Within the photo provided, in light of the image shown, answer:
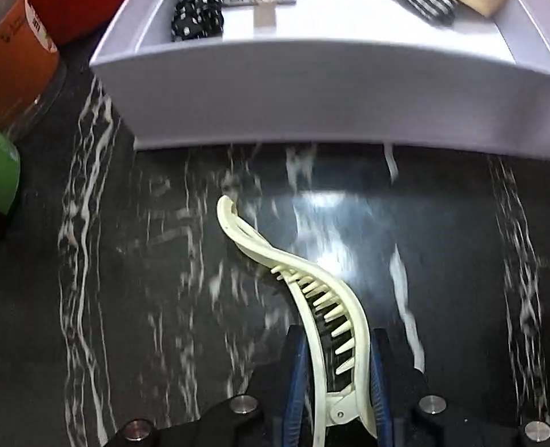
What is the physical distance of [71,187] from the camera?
0.161 meters

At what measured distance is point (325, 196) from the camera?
146 millimetres

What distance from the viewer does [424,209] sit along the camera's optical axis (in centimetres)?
14.0

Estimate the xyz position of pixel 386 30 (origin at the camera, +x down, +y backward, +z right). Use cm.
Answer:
(-11.6, -17.8, 6.1)

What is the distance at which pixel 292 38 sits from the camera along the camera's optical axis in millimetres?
105

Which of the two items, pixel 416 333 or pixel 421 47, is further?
pixel 416 333

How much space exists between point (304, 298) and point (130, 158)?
109 mm

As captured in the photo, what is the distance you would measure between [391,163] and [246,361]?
103 millimetres

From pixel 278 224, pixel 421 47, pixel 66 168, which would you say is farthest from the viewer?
pixel 66 168

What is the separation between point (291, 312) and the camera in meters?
0.130

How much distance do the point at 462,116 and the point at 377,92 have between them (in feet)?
0.132

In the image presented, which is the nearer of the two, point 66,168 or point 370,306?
point 370,306

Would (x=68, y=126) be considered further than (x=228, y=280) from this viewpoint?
Yes

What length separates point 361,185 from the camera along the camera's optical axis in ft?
0.480

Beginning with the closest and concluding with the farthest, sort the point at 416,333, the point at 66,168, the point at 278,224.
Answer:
the point at 416,333, the point at 278,224, the point at 66,168

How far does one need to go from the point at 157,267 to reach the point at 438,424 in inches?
4.69

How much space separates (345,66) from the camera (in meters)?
0.113

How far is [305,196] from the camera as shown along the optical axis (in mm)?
146

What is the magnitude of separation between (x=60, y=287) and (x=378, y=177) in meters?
0.156

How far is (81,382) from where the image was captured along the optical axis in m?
0.126

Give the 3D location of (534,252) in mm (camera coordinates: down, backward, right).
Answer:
(12, -127, 117)

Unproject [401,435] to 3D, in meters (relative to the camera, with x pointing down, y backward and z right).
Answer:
(0.047, -0.063, 0.026)

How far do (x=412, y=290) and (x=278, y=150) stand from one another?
8.3 centimetres
